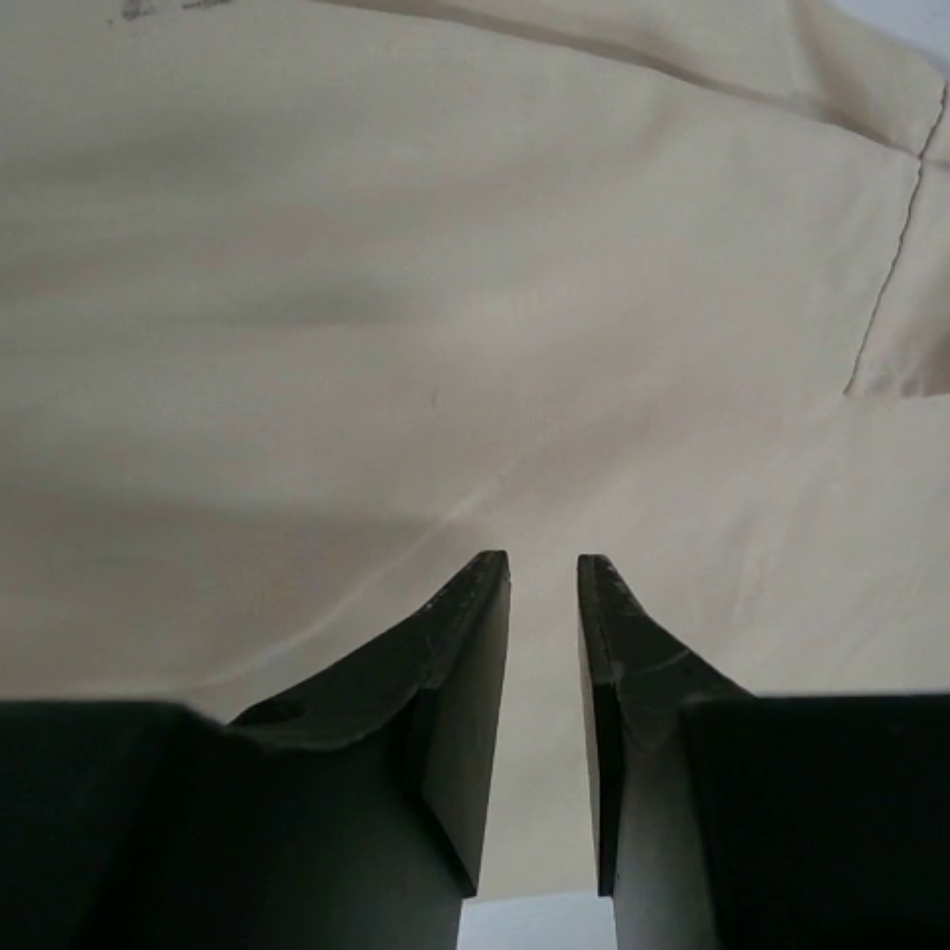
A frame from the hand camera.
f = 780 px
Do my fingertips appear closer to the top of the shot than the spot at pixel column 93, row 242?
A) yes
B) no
B
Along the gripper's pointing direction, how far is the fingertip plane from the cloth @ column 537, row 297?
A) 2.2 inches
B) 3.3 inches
B
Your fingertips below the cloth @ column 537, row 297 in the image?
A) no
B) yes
B
